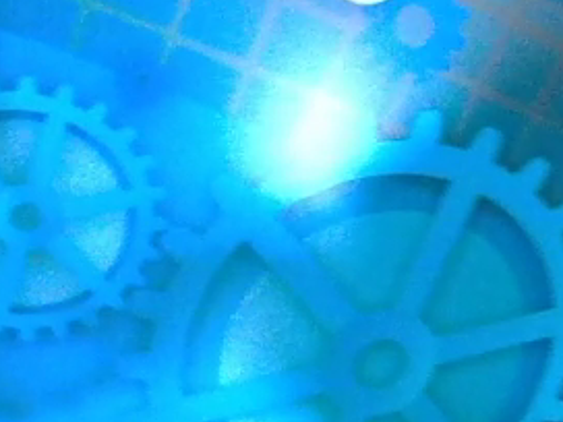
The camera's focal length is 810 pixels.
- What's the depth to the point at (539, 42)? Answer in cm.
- 41.3 cm.
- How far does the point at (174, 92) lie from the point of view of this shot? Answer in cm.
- 38.2 cm.
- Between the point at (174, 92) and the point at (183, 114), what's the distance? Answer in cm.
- 1.1 cm.
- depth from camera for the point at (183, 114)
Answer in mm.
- 386 mm.
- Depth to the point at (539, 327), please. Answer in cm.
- 47.1 cm.
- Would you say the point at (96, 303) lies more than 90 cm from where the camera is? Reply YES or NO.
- NO.
